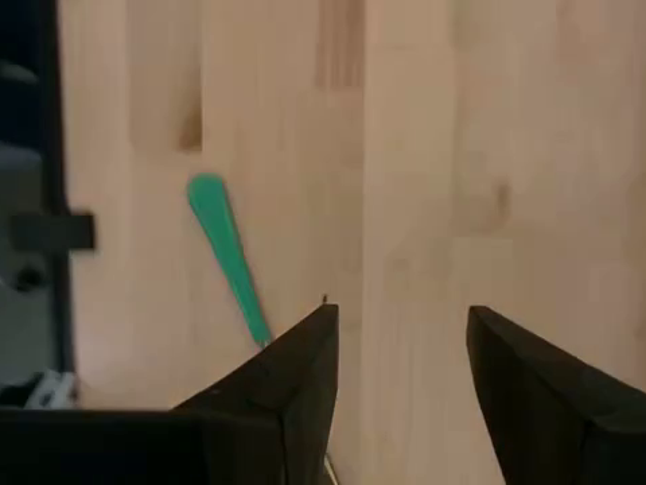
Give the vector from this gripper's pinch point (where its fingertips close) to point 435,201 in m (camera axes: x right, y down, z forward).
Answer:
(0.038, -0.040, 0.115)

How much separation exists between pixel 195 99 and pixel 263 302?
0.400ft

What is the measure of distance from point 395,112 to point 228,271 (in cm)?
12.8

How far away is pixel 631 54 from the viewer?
0.19 metres

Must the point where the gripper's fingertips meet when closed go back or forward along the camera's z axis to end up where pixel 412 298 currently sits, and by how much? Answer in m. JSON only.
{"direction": "forward", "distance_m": 0.123}

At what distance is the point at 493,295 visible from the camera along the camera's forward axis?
0.716 ft

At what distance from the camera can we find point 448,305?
0.23m

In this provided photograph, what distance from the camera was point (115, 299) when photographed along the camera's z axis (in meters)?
0.28

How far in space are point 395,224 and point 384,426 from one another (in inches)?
4.45

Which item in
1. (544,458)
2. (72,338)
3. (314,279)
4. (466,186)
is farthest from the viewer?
(72,338)

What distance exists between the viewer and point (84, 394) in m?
0.29

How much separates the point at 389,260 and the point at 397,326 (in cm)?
3.6

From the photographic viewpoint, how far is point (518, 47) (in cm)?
20.5

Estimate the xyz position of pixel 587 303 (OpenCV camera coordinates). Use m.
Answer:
(0.132, 0.031, 0.206)

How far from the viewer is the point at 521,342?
0.08m

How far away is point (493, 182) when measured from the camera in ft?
0.70

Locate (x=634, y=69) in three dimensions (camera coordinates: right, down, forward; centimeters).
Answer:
(14.7, -8.2, 19.1)

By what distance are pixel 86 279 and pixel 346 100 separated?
19.5 cm

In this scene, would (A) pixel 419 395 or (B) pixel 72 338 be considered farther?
(B) pixel 72 338

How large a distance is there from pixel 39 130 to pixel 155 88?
86mm

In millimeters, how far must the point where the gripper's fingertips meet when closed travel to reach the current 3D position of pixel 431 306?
127

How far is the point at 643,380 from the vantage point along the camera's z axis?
201 mm

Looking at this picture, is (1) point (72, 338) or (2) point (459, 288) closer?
(2) point (459, 288)

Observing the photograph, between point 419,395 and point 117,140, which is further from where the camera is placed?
point 117,140

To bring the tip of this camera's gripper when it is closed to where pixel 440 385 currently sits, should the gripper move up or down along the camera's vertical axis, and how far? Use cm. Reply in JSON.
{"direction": "down", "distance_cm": 5.8}

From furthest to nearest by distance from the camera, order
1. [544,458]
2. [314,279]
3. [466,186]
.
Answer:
[314,279] > [466,186] > [544,458]

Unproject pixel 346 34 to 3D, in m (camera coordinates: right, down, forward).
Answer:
(0.013, -0.109, 0.228)
